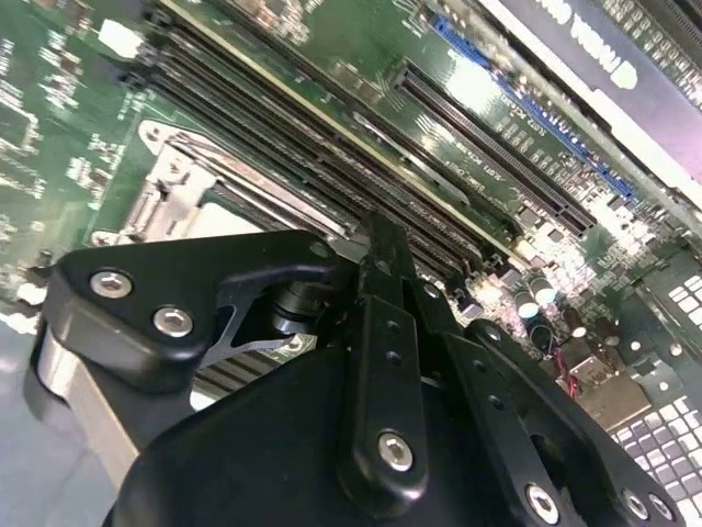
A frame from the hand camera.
The surface at (202, 277) appears at a camera distance of 84 millimetres.
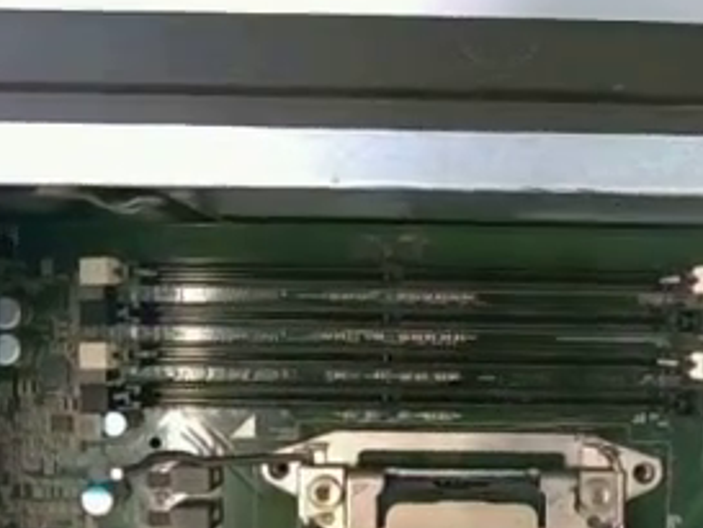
The surface at (127, 516) appears at a camera distance of 270 millimetres.
